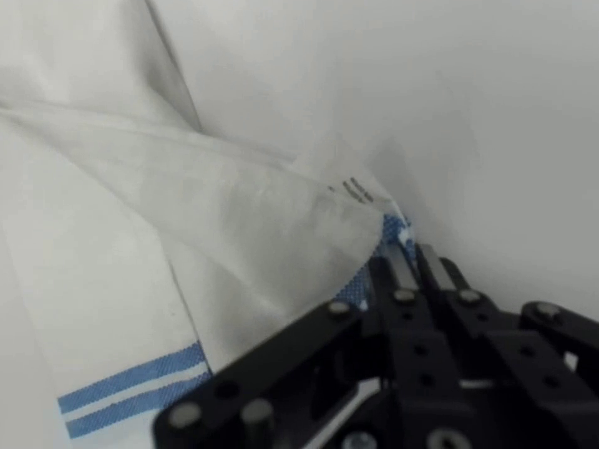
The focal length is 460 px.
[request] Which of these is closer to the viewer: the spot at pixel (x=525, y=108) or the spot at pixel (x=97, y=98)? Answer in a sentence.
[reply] When the spot at pixel (x=525, y=108) and the spot at pixel (x=97, y=98) are compared by distance to the camera, the closer is the spot at pixel (x=525, y=108).
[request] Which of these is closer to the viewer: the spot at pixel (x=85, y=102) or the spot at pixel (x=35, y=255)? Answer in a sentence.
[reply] When the spot at pixel (x=85, y=102) and the spot at pixel (x=35, y=255) are compared by distance to the camera, the closer is the spot at pixel (x=85, y=102).
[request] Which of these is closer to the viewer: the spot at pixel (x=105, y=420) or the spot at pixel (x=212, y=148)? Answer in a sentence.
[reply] When the spot at pixel (x=105, y=420) and the spot at pixel (x=212, y=148) are compared by distance to the camera, the closer is the spot at pixel (x=212, y=148).
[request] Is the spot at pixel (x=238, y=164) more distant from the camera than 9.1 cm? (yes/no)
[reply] Yes
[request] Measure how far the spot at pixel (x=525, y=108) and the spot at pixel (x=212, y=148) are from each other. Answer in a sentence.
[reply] The distance separating the spot at pixel (x=525, y=108) and the spot at pixel (x=212, y=148) is roughly 12.4 cm.
